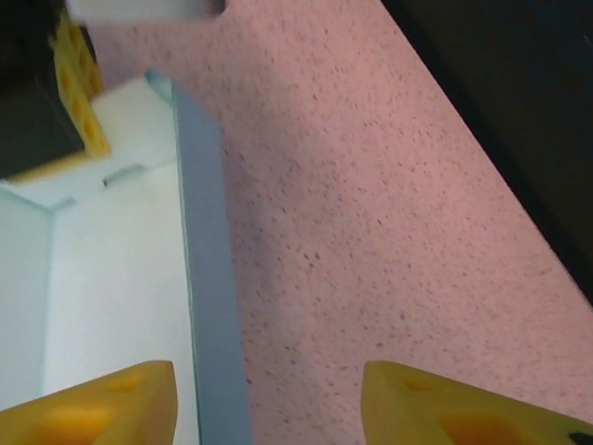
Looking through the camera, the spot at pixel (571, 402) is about 41.5 cm away.
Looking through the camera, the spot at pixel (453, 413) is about 7.3 cm away.
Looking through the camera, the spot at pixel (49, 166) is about 16.6 cm away.
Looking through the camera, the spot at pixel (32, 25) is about 13.6 cm away.
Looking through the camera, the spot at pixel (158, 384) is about 8.1 cm away.
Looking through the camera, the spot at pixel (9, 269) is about 20.0 cm away.
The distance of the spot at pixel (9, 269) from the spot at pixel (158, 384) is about 15.7 cm.
